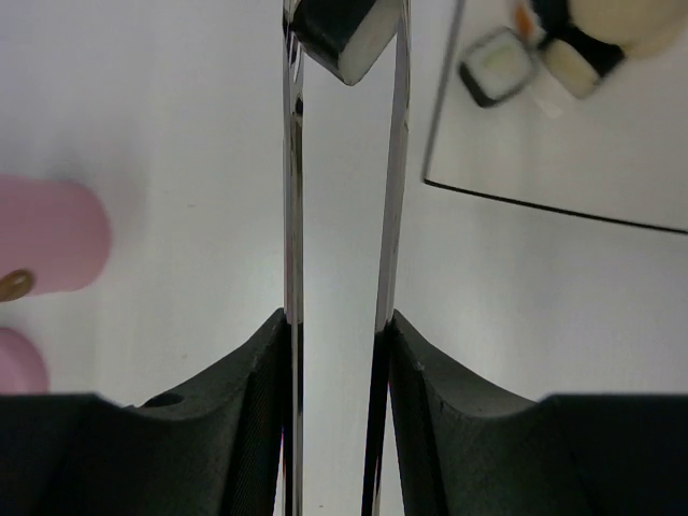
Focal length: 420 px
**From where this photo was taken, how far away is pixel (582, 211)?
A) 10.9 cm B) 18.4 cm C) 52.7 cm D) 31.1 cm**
D

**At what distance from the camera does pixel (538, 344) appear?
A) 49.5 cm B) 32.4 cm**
B

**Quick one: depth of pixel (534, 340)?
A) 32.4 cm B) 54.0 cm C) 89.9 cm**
A

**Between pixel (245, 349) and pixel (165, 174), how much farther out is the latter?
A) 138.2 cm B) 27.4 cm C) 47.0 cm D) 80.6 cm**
B

